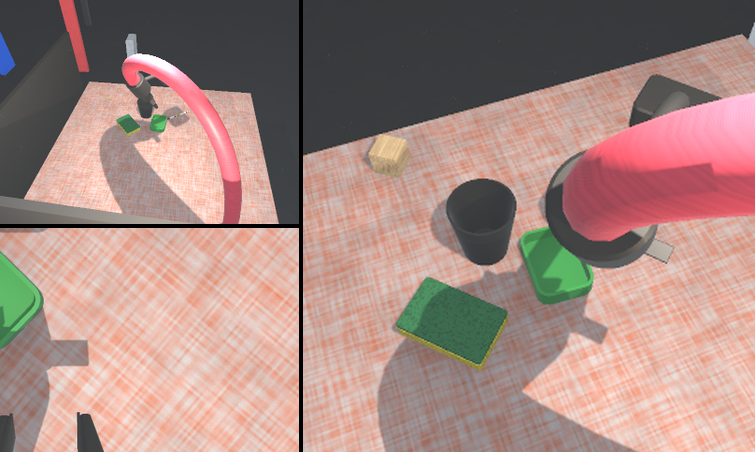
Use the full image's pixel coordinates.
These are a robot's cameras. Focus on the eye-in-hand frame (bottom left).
Prompt: Say the depth of pixel x=150, y=238. (in cm) Digits only.
Response: 33.1

Prompt: How far does pixel x=143, y=246 lie from the point of view of this shot? (in cm) Digits only.
Response: 33.1

Prompt: Tell me how far into the scene pixel x=187, y=415 sits, measured from the camera. (in cm) Digits only.
Response: 34.2

Prompt: Is the camera more than 20cm away from pixel x=61, y=323? Write 1 for yes and 0 for no.
Response: 1

Prompt: Say the depth of pixel x=243, y=324. (in cm) Digits only.
Response: 34.7

Prompt: Need depth of pixel x=286, y=335 from the camera. (in cm) Digits only.
Response: 35.3

Prompt: From the camera, how far is pixel x=230, y=279? (in cm) Digits only.
Response: 34.4

